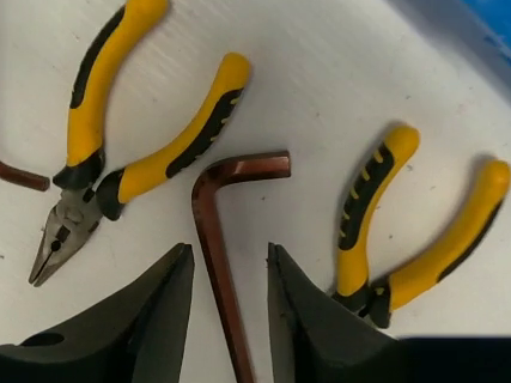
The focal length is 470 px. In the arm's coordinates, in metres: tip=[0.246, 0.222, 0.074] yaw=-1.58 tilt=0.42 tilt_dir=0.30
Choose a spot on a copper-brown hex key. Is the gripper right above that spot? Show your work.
Copper-brown hex key: at (263, 165)
Where the gripper would land: (252, 180)
Gap right in the image ~ 0.005 m
Gap up in the image ~ 0.007 m
Image right, in the arm's axes = (cos(yaw), sin(yaw)) = (cos(-1.58), sin(-1.58)) = (-0.009, -1.000)
Image up, in the arm's axes = (-sin(yaw), cos(yaw)) = (1.000, -0.009)
Move = gap right * image right + gap up * image up = 0.005 * (-0.009, -1.000) + 0.007 * (1.000, -0.009) = (0.007, -0.005) m
Target = tip + move = (0.246, 0.222) + (0.007, -0.005) = (0.253, 0.217) m
Length of the move = sqrt(0.007**2 + (-0.005)**2) = 0.009 m
Lined up (within 0.02 m)? 0.009 < 0.02, so yes
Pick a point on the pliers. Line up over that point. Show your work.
Pliers: at (79, 210)
Where the gripper would land: (252, 180)
Gap right in the image ~ -0.079 m
Gap up in the image ~ -0.020 m
Image right, in the arm's axes = (cos(yaw), sin(yaw)) = (cos(-1.58), sin(-1.58)) = (-0.009, -1.000)
Image up, in the arm's axes = (-sin(yaw), cos(yaw)) = (1.000, -0.009)
Move = gap right * image right + gap up * image up = -0.079 * (-0.009, -1.000) + (-0.020) * (1.000, -0.009) = (-0.019, 0.079) m
Target = tip + move = (0.246, 0.222) + (-0.019, 0.079) = (0.227, 0.301) m
Length of the move = sqrt((-0.019)**2 + 0.079**2) = 0.081 m
Lined up already (within 0.02 m)? 0.081 >= 0.02, so no
